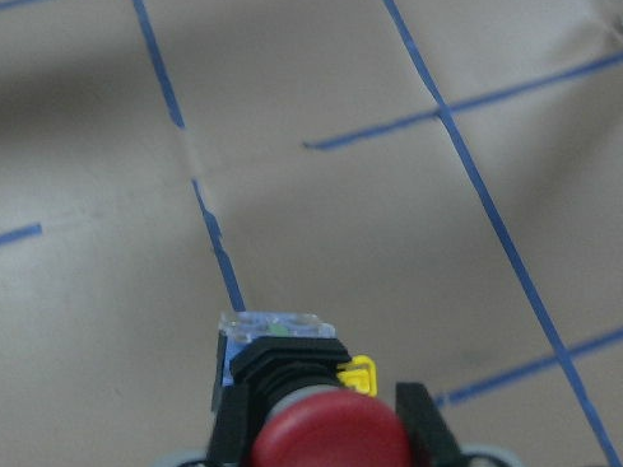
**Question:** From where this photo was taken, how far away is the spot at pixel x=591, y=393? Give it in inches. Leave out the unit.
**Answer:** 19.7

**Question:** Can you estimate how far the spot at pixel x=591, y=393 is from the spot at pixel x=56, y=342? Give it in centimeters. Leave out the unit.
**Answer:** 43.3

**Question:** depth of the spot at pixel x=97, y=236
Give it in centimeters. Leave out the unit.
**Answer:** 49.2

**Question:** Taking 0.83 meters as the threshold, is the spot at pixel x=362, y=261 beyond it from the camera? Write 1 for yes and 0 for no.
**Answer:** 0

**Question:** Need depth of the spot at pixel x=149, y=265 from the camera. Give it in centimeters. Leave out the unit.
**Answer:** 49.0

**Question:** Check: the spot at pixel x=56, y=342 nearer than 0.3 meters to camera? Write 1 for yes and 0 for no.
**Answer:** 0

